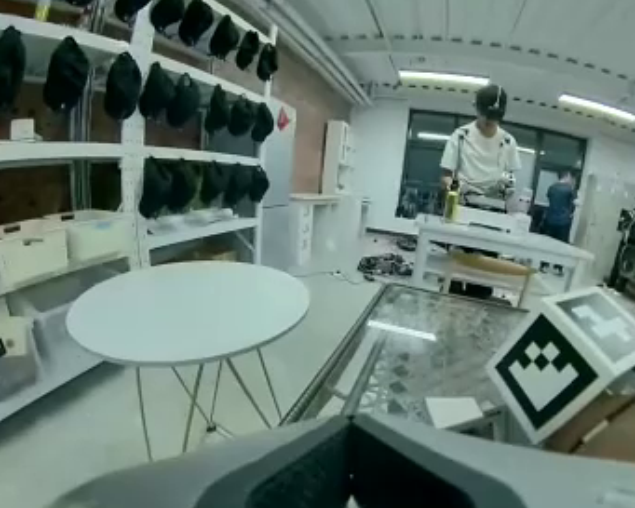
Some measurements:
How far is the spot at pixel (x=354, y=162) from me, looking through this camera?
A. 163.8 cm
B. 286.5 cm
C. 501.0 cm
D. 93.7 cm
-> C. 501.0 cm
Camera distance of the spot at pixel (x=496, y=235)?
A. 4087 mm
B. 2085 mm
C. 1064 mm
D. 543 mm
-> C. 1064 mm
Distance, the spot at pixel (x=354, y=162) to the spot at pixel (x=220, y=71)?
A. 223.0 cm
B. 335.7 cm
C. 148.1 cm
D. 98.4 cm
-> B. 335.7 cm
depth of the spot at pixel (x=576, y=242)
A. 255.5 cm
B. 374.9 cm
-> B. 374.9 cm
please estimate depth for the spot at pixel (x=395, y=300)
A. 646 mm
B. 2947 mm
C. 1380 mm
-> A. 646 mm
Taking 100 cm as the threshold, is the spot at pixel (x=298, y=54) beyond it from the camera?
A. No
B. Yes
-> B. Yes
